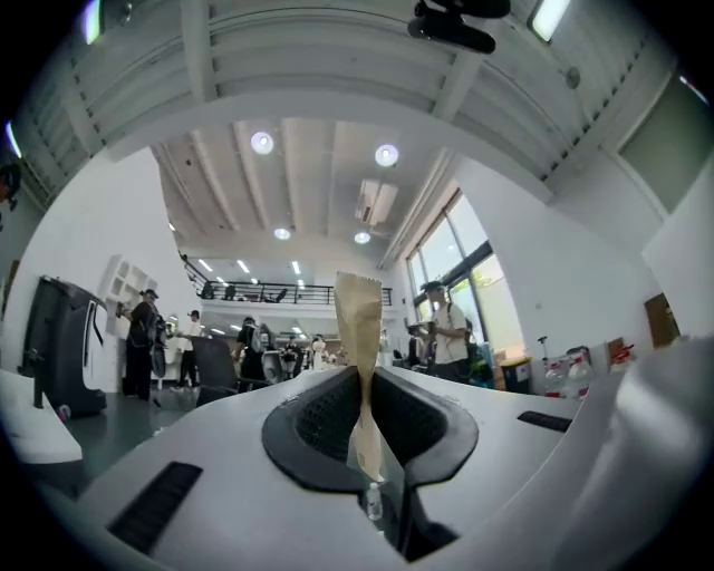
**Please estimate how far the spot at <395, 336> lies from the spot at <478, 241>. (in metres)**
4.045 metres

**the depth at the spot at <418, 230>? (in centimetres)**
458.1 centimetres

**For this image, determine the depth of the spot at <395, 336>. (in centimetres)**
576.7 centimetres

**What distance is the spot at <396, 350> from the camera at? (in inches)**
197.0 inches

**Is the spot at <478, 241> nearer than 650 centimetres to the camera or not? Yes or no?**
yes

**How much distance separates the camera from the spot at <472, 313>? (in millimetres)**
3103 millimetres

